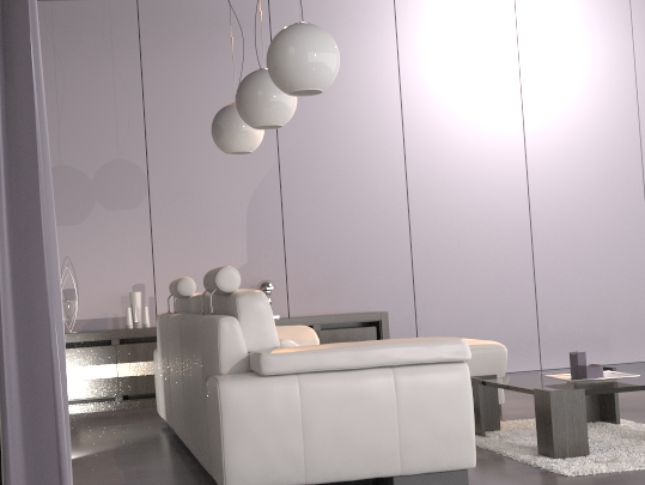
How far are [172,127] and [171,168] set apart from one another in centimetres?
31

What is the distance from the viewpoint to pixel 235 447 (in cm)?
364

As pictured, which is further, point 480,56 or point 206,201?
point 480,56

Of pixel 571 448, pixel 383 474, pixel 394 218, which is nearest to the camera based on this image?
pixel 383 474

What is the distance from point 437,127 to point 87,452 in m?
4.22

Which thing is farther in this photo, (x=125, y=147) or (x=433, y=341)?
(x=125, y=147)

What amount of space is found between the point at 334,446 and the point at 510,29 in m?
5.61

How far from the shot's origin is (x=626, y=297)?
8677mm

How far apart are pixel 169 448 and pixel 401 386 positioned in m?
1.86

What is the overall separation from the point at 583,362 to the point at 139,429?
269cm

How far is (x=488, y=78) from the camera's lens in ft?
27.9

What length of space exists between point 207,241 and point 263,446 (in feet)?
14.3

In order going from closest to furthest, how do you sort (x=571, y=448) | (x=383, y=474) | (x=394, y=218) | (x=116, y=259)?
(x=383, y=474) → (x=571, y=448) → (x=116, y=259) → (x=394, y=218)

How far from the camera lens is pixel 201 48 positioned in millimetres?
7988

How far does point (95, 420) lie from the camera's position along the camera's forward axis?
669 centimetres

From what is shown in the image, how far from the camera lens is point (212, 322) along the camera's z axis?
12.7ft

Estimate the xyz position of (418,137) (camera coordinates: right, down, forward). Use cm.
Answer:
(74, -82, 835)

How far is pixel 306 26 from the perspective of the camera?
14.2ft

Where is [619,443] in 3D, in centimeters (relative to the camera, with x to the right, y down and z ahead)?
(125, 85, 454)

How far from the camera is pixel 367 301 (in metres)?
8.18

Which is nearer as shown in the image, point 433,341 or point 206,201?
point 433,341

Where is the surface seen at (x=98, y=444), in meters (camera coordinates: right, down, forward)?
(-1.18, 1.07, 5.53)

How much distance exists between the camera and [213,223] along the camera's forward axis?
312 inches
